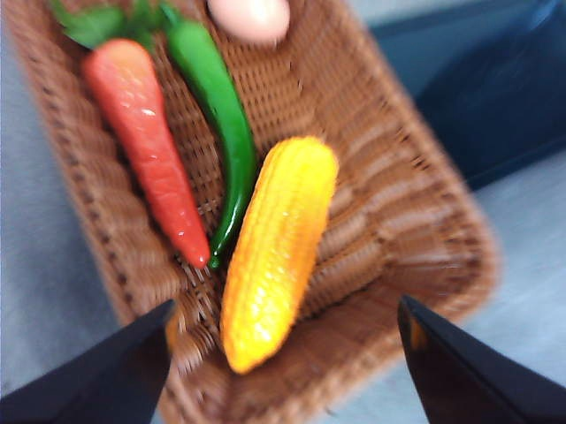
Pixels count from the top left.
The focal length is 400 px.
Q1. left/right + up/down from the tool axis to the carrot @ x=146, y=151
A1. Left 3 inches, up 1 inch.

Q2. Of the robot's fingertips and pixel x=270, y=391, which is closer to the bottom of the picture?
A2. Pixel x=270, y=391 is nearer the bottom of the picture than the robot's fingertips.

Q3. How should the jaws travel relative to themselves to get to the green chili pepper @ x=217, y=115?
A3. Left 2 inches, up 2 inches, forward 6 inches.

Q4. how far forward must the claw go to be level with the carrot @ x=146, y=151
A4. About 5 inches.

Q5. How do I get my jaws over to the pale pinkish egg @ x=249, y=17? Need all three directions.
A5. Left 1 inch, up 4 inches, forward 8 inches.

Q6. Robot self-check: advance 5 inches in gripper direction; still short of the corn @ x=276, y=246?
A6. No.

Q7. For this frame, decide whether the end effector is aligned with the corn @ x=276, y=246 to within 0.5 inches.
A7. No.

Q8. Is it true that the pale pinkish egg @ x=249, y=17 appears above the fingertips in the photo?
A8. Yes.

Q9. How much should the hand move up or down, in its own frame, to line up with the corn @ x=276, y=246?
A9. It's 1 inch down in the gripper's frame.

